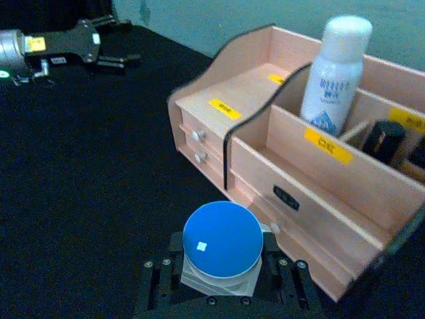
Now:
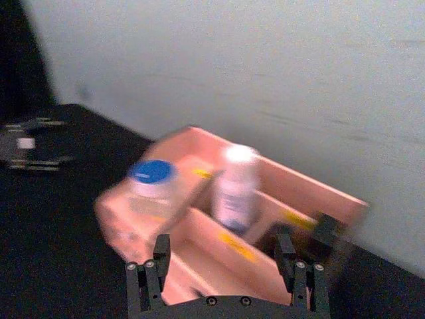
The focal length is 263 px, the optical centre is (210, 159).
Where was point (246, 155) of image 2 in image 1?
[359, 24]
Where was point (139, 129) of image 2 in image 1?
[202, 46]
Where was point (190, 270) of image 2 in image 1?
[271, 163]
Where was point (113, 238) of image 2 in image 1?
[183, 142]
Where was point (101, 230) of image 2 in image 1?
[168, 136]
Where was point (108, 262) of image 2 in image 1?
[176, 164]
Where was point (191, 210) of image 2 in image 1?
[271, 107]
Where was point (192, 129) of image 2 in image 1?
[270, 27]
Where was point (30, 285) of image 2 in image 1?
[107, 176]
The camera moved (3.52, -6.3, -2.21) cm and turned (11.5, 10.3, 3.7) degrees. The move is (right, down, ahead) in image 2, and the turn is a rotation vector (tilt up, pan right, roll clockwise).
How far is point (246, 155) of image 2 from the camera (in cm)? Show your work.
In image 1: (359, 24)
Lens distortion: small
Corrected for the turn = (359, 24) rotated by (-11.5, -10.3, -3.7) degrees = (287, 86)
Parallax in y = 86 - 155 = -69 px
Pixels from centre = 86 - 159 = -73 px
Depth = (focal length * move down - pixels from centre * move ahead) / parallax = (263 * (-6.3) - (-73) * (-2.21)) / (-69) = (-1656.9 - 161.33) / (-69) = -1818.23 / (-69) = 26.4 cm
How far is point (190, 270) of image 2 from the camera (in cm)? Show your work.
In image 1: (271, 163)
Lens distortion: small
Corrected for the turn = (271, 163) rotated by (-11.5, -10.3, -3.7) degrees = (225, 214)
Parallax in y = 214 - 270 = -56 px
Pixels from centre = 214 - 159 = 55 px
Depth = (focal length * move down - pixels from centre * move ahead) / parallax = (263 * (-6.3) - 55 * (-2.21)) / (-56) = (-1656.9 - (-121.55)) / (-56) = -1535.35 / (-56) = 27.4 cm
